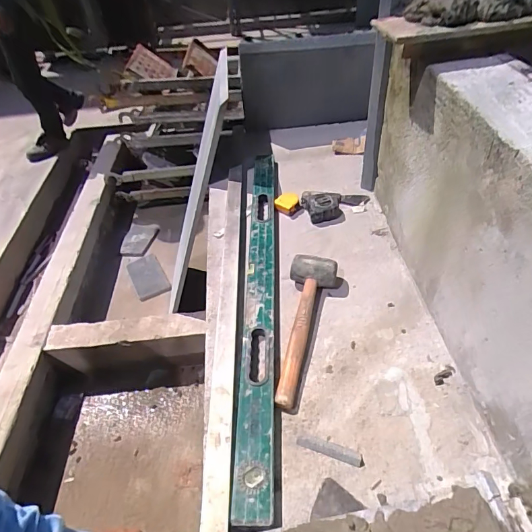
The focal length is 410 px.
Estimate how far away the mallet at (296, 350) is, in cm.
79.6
